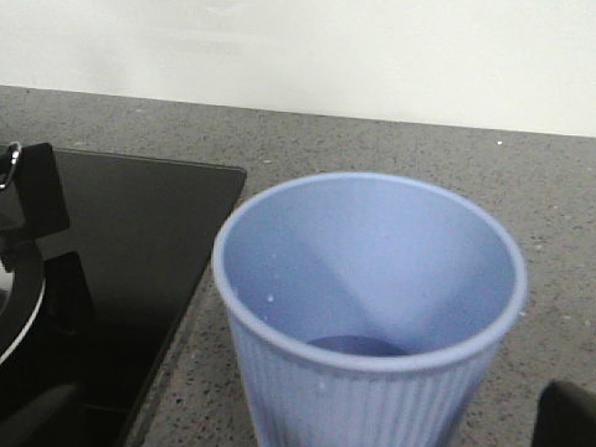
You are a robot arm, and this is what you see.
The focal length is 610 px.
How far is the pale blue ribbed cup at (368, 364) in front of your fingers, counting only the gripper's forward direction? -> Approx. 19 millimetres.
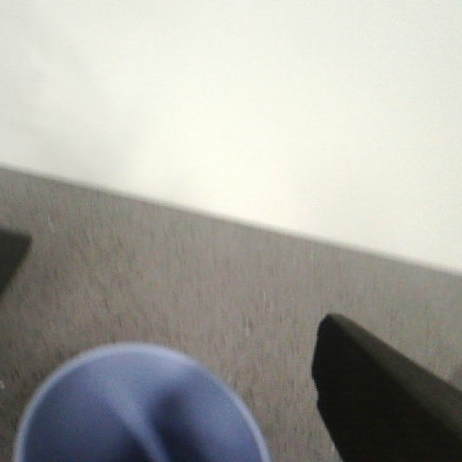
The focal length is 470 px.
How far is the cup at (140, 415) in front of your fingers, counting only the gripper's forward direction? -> Approx. 72 millimetres.
